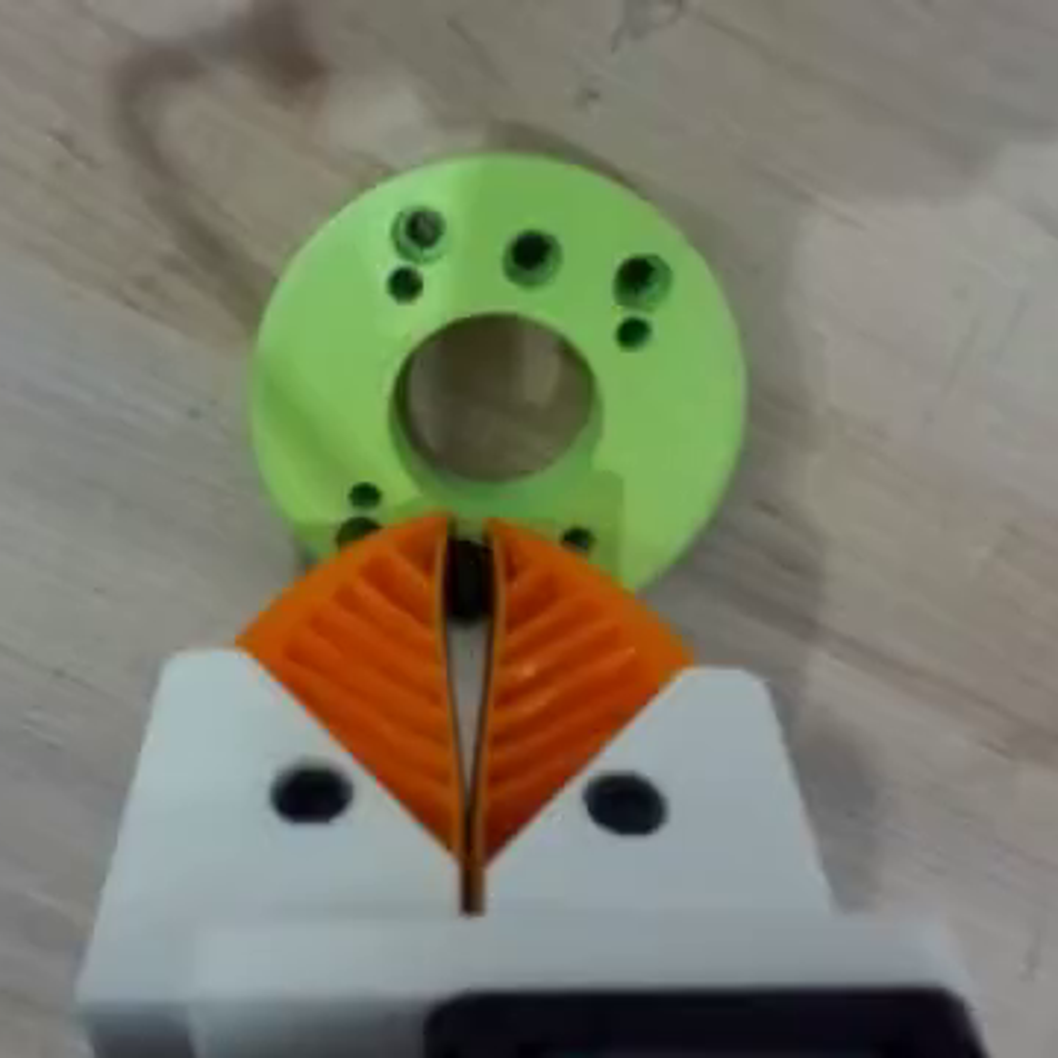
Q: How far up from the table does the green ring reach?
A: 27 mm.
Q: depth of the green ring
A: 185 mm.
